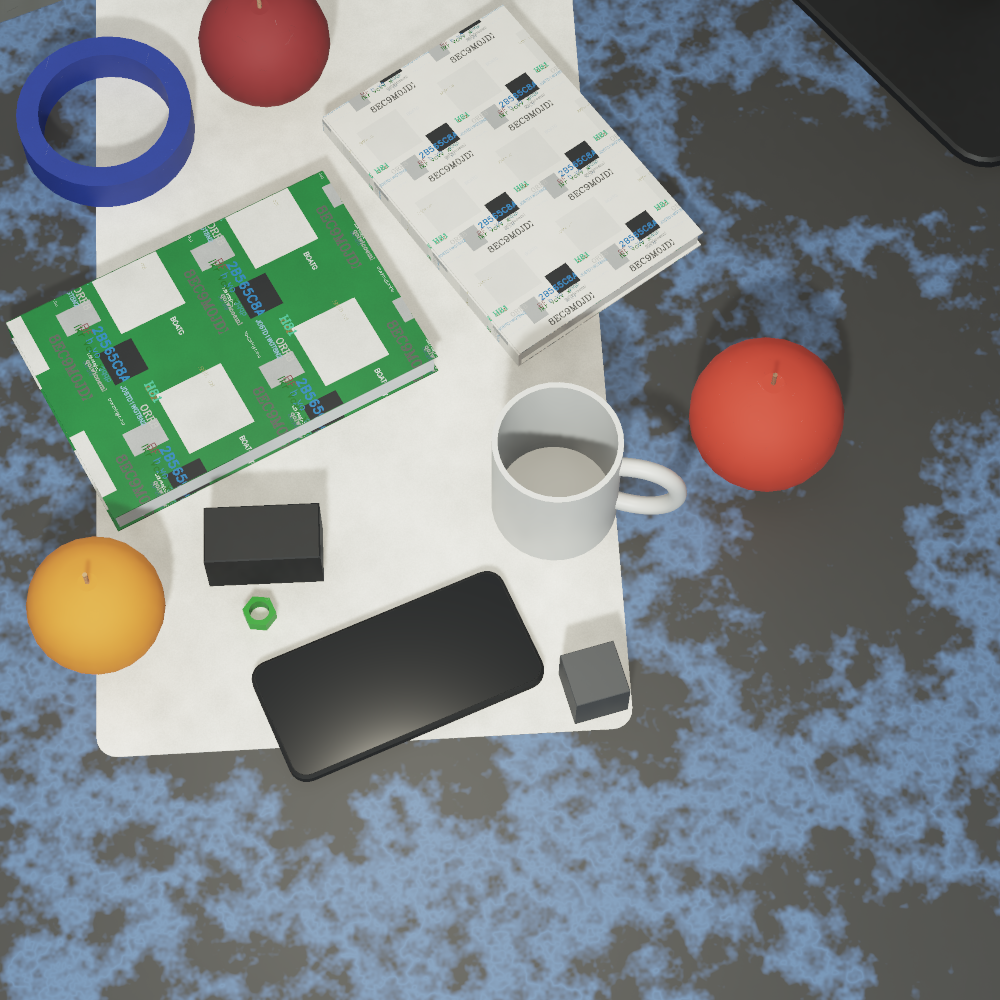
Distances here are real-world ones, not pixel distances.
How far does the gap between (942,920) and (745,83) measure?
20.25 inches

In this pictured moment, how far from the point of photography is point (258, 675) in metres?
1.426

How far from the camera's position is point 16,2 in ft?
6.303

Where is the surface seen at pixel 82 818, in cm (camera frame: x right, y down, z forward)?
(-22.0, 16.7, 140.3)

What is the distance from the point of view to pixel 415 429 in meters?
1.493

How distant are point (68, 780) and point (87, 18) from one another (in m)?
0.477

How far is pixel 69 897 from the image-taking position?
138.6 centimetres

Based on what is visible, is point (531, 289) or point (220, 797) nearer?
point (220, 797)

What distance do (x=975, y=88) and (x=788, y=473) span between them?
29.7 cm

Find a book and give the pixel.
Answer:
[511,184]

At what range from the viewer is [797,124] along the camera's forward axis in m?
1.574

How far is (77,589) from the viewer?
1.382 meters

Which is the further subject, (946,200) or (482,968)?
(946,200)

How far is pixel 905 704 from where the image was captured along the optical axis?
56.32 inches

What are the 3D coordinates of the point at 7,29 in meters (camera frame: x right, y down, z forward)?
(-0.295, -0.282, 1.598)

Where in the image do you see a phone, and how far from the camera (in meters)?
(397,676), 1.426 meters

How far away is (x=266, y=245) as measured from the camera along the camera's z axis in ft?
4.981

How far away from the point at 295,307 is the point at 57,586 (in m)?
0.225

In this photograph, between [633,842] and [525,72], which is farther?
[525,72]
